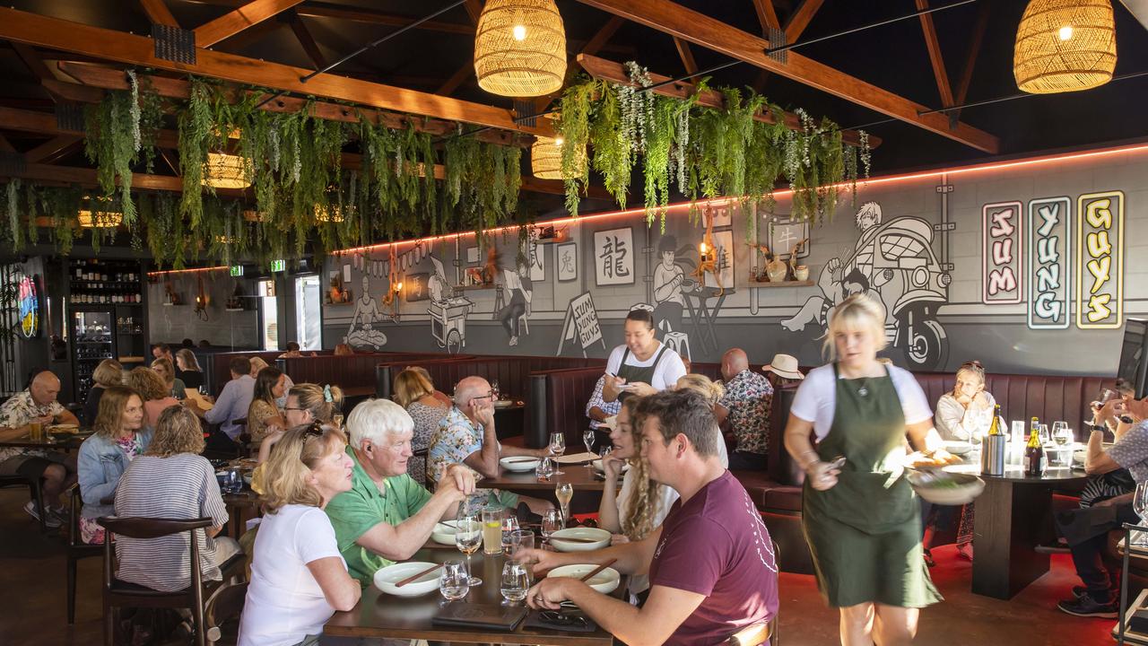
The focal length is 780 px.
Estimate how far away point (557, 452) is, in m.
4.164
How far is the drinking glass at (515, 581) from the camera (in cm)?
222.3
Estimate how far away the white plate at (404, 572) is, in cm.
241.4
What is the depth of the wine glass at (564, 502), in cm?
318.6
